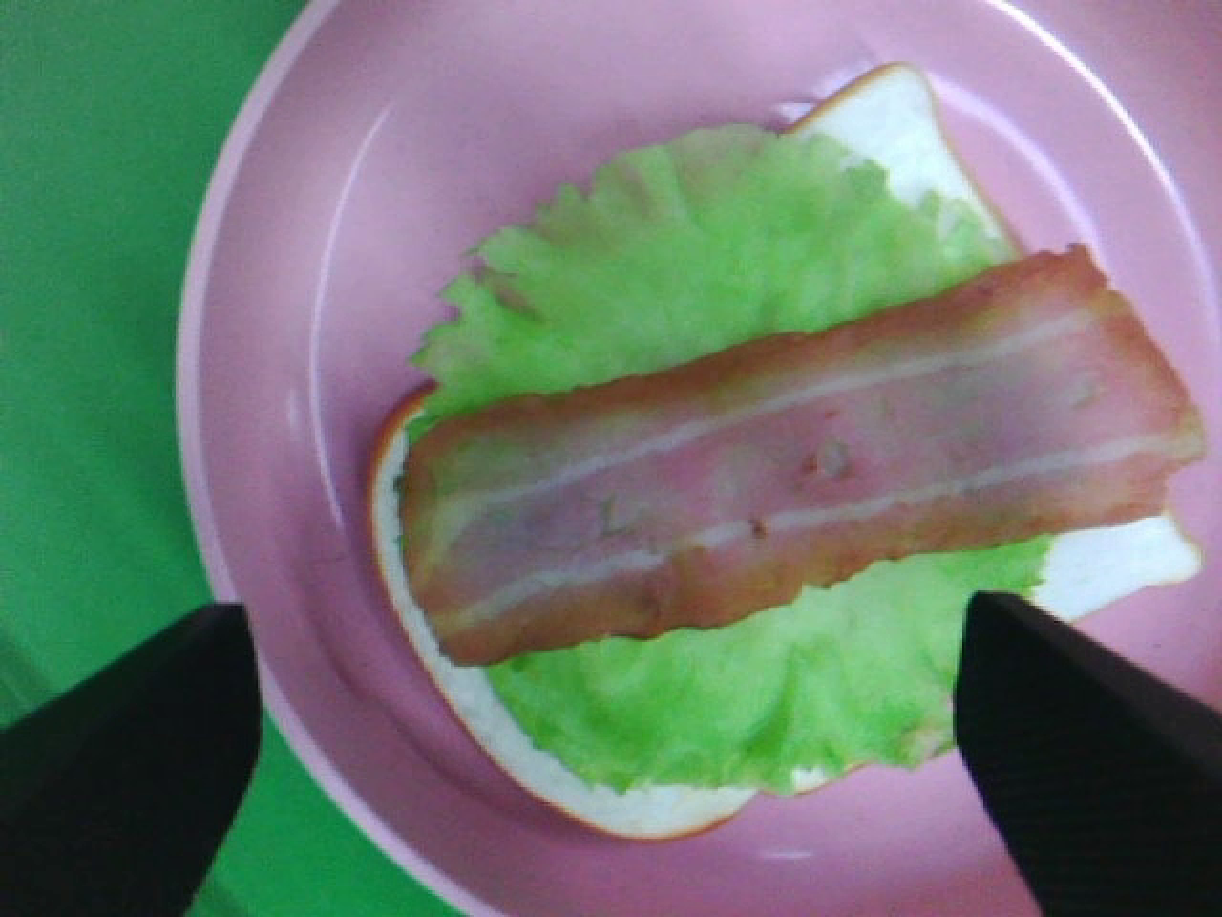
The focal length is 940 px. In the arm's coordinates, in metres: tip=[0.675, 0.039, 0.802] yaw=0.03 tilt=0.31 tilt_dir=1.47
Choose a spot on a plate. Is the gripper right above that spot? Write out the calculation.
Plate: pixel (405, 128)
Going straight down, the gripper lands at: (591, 588)
Gap right in the picture ≈ -0.035 m
Gap up in the picture ≈ 0.081 m
Picture right, in the arm's axes = (cos(yaw), sin(yaw)) = (cos(0.03), sin(0.03)) = (1.000, 0.030)
Picture up, in the arm's axes = (-sin(yaw), cos(yaw)) = (-0.030, 1.000)
Move = gap right × picture right + gap up × picture up = -0.035 × (1.000, 0.030) + 0.081 × (-0.030, 1.000) = (-0.037, 0.080) m
Target = tip + move = (0.675, 0.039) + (-0.037, 0.080) = (0.638, 0.119) m
Distance to move = √((-0.037)² + 0.080²) = 0.088 m
Lined up (within 0.02 m)? 0.088 ≥ 0.02, so no
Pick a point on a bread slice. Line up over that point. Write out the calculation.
Bread slice: pixel (884, 119)
Going straight down, the gripper lands at: (591, 588)
Gap right in the picture ≈ 0.053 m
Gap up in the picture ≈ 0.083 m
Picture right, in the arm's axes = (cos(yaw), sin(yaw)) = (cos(0.03), sin(0.03)) = (1.000, 0.030)
Picture up, in the arm's axes = (-sin(yaw), cos(yaw)) = (-0.030, 1.000)
Move = gap right × picture right + gap up × picture up = 0.053 × (1.000, 0.030) + 0.083 × (-0.030, 1.000) = (0.051, 0.085) m
Target = tip + move = (0.675, 0.039) + (0.051, 0.085) = (0.726, 0.124) m
Distance to move = √(0.051² + 0.085²) = 0.099 m
Lined up to begin with (within 0.02 m)? 0.099 ≥ 0.02, so no
